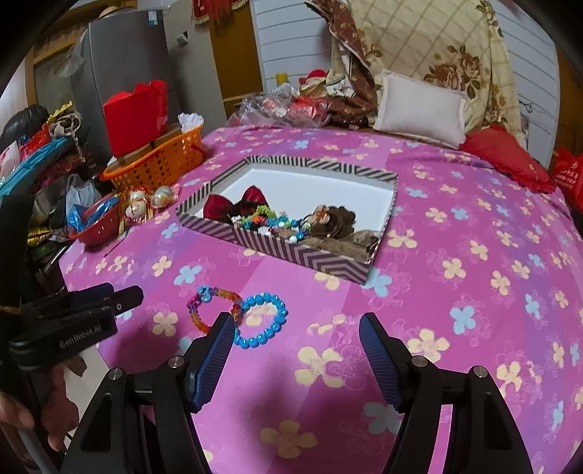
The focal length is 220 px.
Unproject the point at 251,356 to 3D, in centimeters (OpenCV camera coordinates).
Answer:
(-4.0, 9.3, 19.9)

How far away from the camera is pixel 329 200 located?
363 mm

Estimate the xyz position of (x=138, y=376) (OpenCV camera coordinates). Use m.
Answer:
(-0.063, 0.047, 0.065)

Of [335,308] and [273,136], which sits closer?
[335,308]

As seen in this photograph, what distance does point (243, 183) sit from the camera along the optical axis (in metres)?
0.44

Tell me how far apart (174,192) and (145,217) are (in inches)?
3.50

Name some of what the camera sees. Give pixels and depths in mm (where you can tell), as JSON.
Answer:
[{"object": "striped box", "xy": [291, 251], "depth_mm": 260}, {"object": "orange basket", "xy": [156, 167], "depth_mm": 456}, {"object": "red cushion", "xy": [506, 157]}, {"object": "red bow", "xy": [231, 208], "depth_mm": 330}, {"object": "multicoloured bead bracelet", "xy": [214, 307]}, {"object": "blue bead bracelet", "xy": [261, 319]}]

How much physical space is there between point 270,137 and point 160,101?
396 millimetres

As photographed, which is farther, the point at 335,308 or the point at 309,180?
the point at 309,180

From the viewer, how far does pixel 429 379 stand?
0.06m

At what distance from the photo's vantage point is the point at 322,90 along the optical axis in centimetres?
85.1

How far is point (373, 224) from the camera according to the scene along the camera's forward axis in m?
0.31

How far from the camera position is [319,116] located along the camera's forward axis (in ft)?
2.70

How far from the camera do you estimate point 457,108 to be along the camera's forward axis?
62.5cm

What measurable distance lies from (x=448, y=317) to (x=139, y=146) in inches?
27.46

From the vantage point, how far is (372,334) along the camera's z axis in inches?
3.82

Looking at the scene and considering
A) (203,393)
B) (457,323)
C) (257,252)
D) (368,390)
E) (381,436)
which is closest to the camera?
(203,393)

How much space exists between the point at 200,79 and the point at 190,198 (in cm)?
144.1
